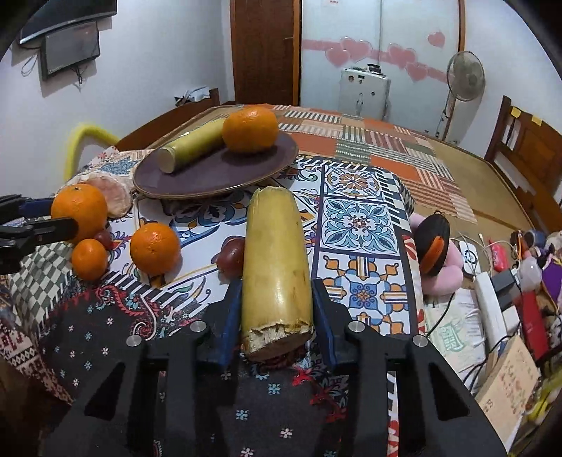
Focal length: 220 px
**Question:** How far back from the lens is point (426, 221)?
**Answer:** approximately 33.5 cm

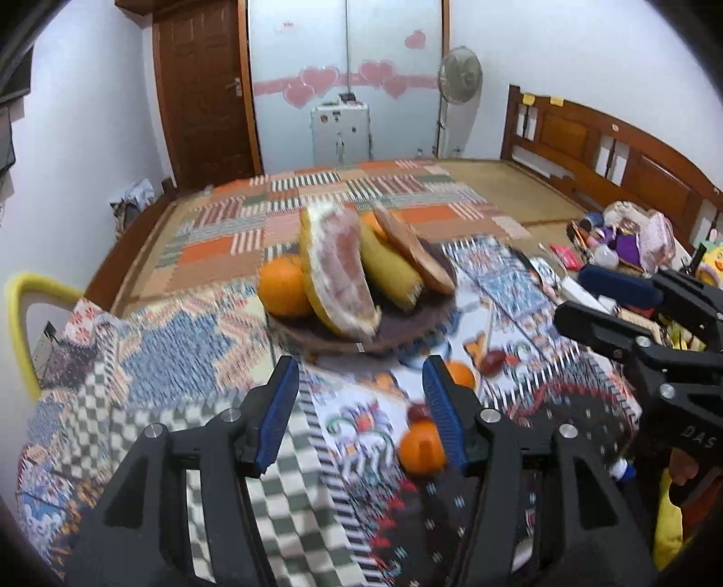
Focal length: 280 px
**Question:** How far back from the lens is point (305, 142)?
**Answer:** approximately 183.4 cm

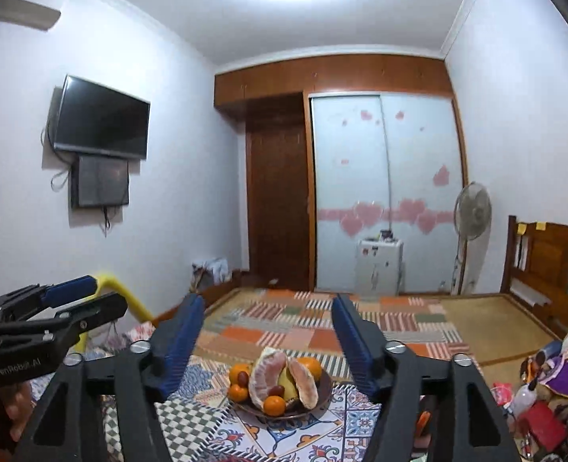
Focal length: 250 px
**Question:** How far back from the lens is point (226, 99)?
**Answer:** approximately 239.5 cm

